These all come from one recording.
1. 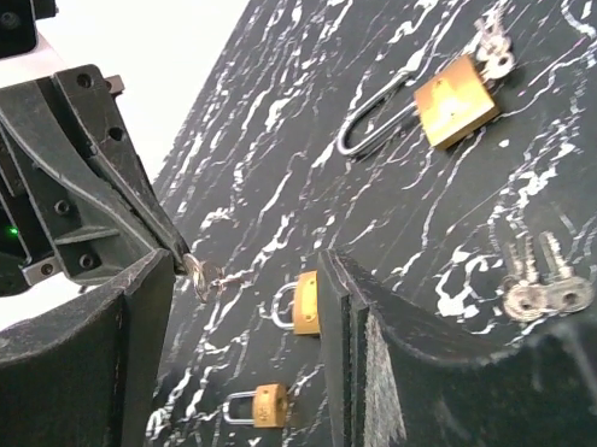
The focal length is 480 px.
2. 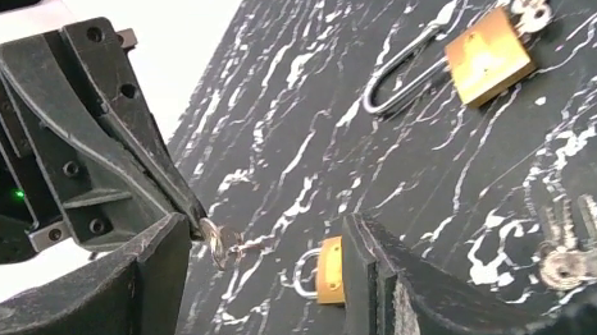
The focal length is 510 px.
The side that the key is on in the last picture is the right.
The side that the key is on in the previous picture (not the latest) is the right.
